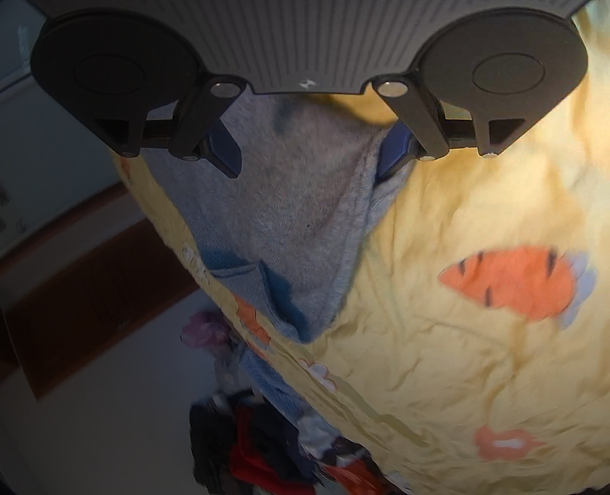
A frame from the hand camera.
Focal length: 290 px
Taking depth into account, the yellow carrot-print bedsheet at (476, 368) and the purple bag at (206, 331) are 194.3 cm apart.
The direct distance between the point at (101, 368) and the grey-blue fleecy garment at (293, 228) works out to 243.4 cm.
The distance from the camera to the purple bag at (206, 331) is 184.0 cm.
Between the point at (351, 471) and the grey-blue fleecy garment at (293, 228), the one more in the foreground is the grey-blue fleecy garment at (293, 228).
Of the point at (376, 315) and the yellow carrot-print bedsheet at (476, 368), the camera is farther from the point at (376, 315).
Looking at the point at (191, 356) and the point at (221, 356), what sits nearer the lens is the point at (221, 356).
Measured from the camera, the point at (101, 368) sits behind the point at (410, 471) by 137.2 cm.
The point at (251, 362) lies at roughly 72.5 cm from the camera.
